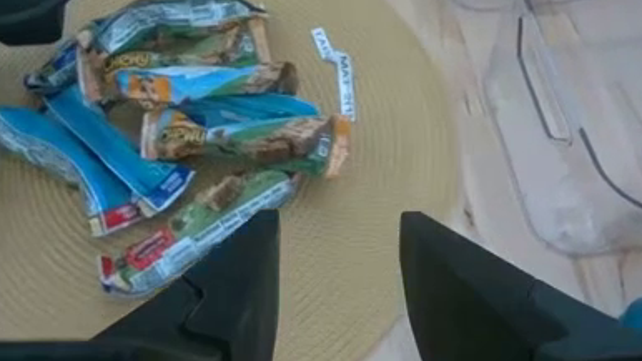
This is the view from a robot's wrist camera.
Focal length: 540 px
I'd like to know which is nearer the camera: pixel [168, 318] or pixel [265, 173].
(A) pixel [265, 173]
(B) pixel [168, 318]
(B)

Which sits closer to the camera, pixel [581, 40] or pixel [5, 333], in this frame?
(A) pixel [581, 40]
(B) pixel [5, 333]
(B)

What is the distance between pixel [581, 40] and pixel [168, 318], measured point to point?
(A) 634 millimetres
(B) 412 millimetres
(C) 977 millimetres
(B)

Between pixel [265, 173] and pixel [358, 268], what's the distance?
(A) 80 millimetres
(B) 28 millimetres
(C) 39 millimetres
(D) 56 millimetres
(A)

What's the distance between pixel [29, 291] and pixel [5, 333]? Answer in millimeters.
26 millimetres

